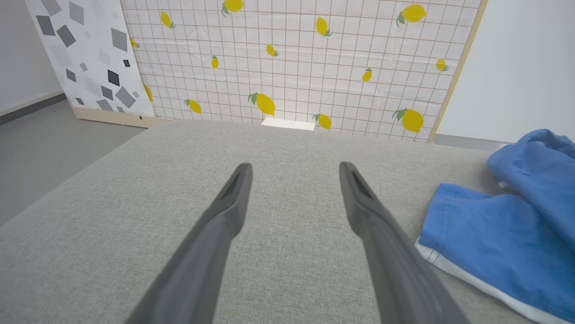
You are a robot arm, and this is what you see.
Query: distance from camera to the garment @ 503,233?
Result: approx. 18.8 cm
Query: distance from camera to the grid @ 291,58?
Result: approx. 81.6 cm
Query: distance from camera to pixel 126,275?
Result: approx. 18.2 cm
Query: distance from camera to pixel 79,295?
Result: approx. 16.8 cm
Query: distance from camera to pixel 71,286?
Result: approx. 17.3 cm
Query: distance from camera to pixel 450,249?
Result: approx. 17.3 cm
